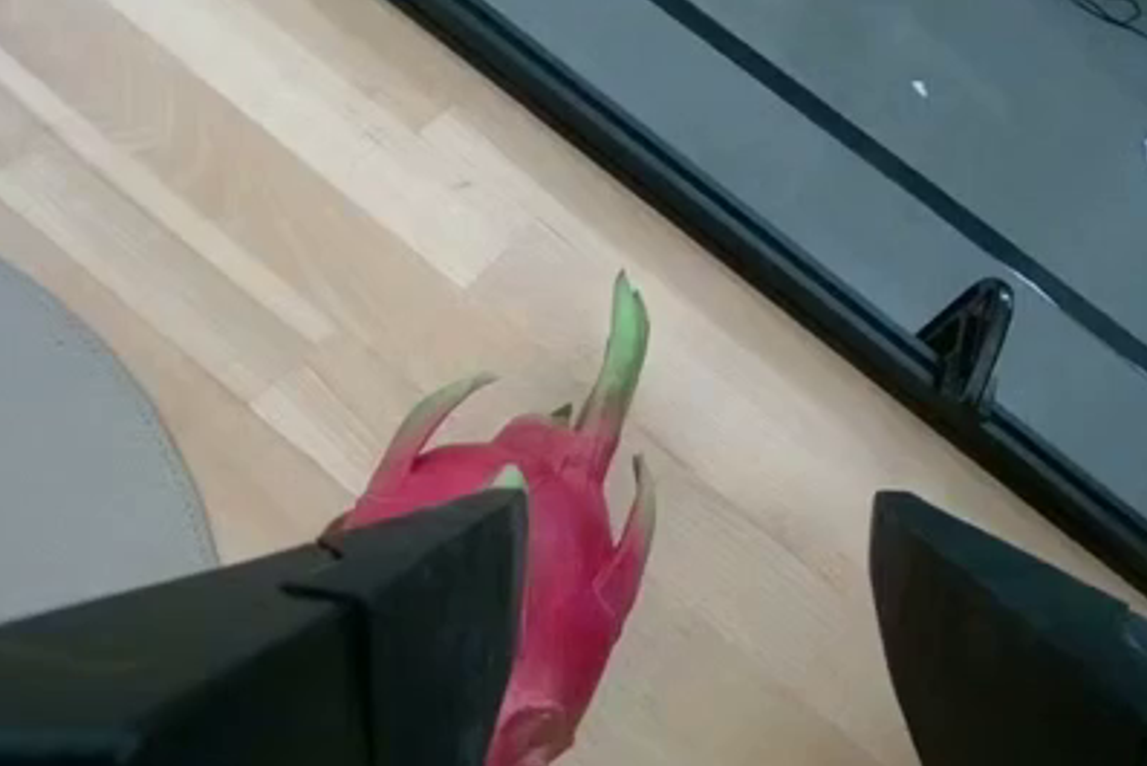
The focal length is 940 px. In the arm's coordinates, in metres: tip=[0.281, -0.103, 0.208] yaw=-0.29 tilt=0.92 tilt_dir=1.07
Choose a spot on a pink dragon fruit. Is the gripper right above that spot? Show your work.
Pink dragon fruit: at (547, 455)
Where the gripper would land: (470, 763)
Offset right in the image ≈ 0.006 m
Offset up in the image ≈ 0.071 m
Image right, in the arm's axes = (cos(yaw), sin(yaw)) = (cos(-0.29), sin(-0.29)) = (0.958, -0.286)
Image up, in the arm's axes = (-sin(yaw), cos(yaw)) = (0.286, 0.958)
Move = offset right × image right + offset up × image up = 0.006 × (0.958, -0.286) + 0.071 × (0.286, 0.958) = (0.026, 0.066) m
Goal = tip + move = (0.281, -0.103) + (0.026, 0.066) = (0.307, -0.037) m
Distance to move = √(0.026² + 0.066²) = 0.071 m
Lined up (within 0.02 m)? 0.071 ≥ 0.02, so no
